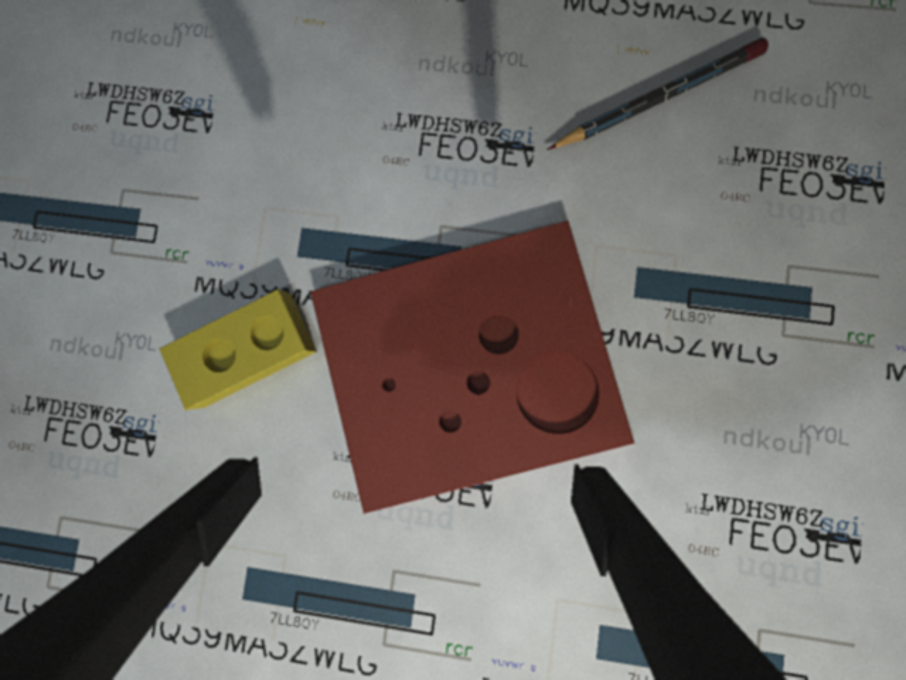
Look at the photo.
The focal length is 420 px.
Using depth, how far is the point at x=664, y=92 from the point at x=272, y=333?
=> 23 cm
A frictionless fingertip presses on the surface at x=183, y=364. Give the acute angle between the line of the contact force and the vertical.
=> 0 deg
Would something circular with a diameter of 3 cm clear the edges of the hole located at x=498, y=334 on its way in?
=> no
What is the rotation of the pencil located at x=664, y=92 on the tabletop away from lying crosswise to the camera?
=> 25 deg
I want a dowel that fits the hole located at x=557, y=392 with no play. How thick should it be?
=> 4 cm
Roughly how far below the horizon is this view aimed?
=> 85 deg
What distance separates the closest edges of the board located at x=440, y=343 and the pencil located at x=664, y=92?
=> 4 cm
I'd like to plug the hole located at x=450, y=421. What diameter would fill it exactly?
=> 1 cm
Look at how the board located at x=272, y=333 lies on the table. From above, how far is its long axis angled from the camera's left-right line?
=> 26 deg
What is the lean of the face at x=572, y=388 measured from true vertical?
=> 90 deg
